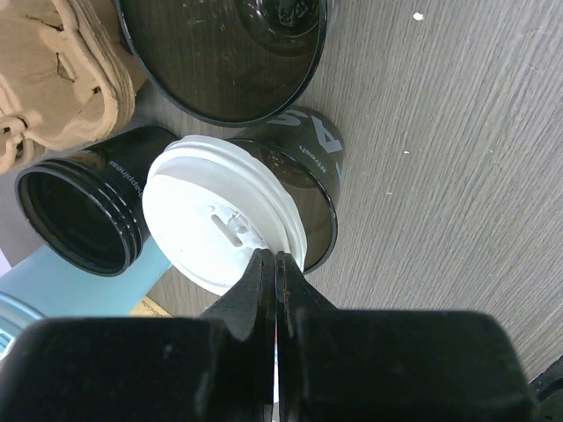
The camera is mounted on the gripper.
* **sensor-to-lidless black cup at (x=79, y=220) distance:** 26.9cm.
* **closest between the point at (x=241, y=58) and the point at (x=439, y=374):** The point at (x=439, y=374).
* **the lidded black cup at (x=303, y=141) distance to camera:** 18.5cm.
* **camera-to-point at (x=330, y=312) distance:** 3.5cm.
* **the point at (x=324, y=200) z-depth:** 16.5cm.
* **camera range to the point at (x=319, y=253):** 17.6cm.
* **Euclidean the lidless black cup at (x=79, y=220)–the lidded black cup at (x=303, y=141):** 19.5cm.
